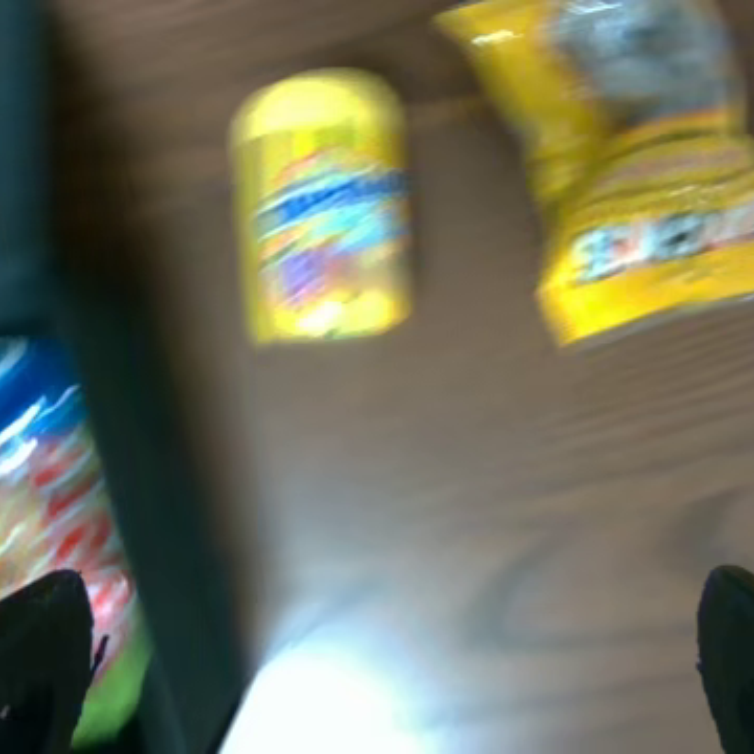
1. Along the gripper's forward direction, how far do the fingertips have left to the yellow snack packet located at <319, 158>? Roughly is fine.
7 inches
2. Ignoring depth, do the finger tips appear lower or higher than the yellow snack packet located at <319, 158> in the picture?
lower
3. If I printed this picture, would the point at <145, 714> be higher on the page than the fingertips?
no
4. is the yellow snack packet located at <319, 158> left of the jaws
yes
